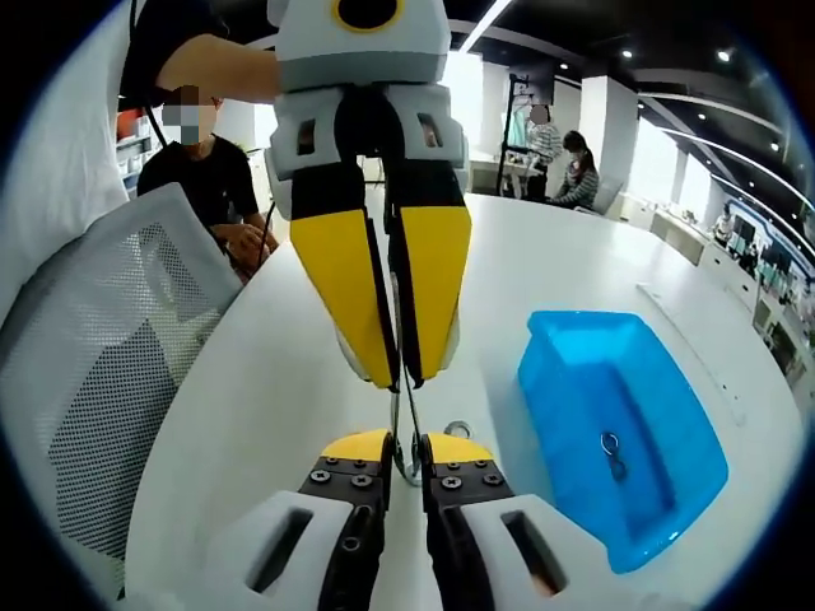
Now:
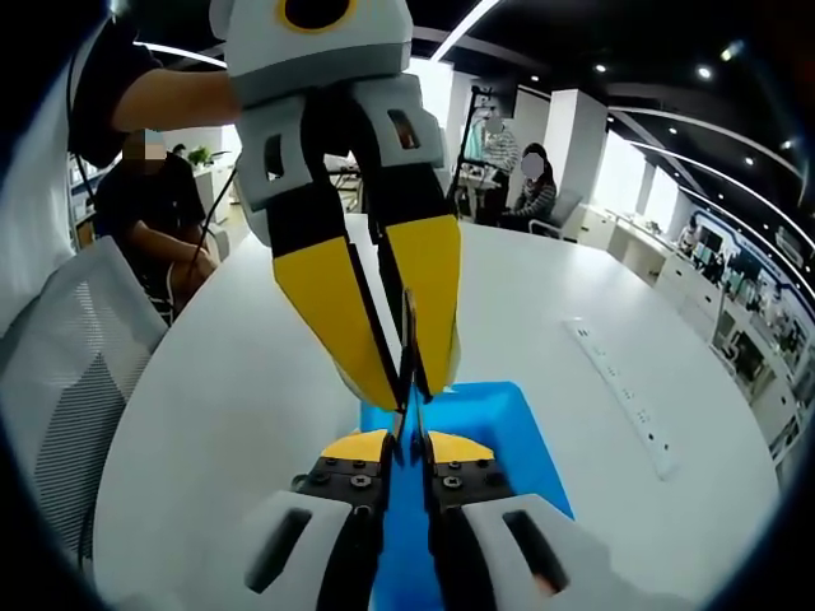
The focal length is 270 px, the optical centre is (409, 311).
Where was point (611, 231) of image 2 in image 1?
[651, 219]
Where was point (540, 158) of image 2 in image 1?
[580, 145]
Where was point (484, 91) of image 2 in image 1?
[521, 78]
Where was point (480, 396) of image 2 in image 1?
[613, 327]
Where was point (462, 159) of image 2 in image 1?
[506, 147]
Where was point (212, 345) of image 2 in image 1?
[305, 297]
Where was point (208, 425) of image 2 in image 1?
[315, 379]
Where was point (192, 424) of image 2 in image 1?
[292, 379]
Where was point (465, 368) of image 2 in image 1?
hidden
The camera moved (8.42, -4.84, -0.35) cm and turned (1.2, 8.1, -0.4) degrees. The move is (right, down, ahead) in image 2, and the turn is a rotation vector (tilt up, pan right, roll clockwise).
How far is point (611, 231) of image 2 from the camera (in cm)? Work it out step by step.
Same point in image 1: (651, 219)
Lens distortion: too large to triangulate
Depth ~ 219.1 cm
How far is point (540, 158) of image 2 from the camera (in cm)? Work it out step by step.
Same point in image 1: (580, 145)
Lens distortion: too large to triangulate
Depth ~ 164.5 cm
